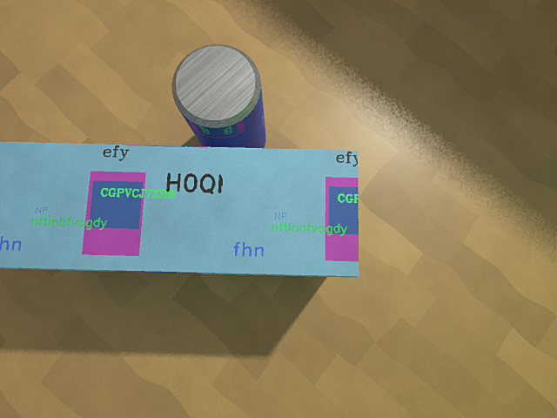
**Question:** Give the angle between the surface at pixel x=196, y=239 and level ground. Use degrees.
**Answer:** 0°

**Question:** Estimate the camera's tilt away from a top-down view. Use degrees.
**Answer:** 9°

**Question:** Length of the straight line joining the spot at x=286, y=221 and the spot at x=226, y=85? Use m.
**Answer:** 0.109 m

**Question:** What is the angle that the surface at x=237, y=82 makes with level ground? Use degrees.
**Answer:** 0°

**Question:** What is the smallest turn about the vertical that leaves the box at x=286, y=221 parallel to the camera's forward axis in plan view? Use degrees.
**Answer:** 90°

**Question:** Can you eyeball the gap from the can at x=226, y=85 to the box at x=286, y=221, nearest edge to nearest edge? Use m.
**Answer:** 0.017 m

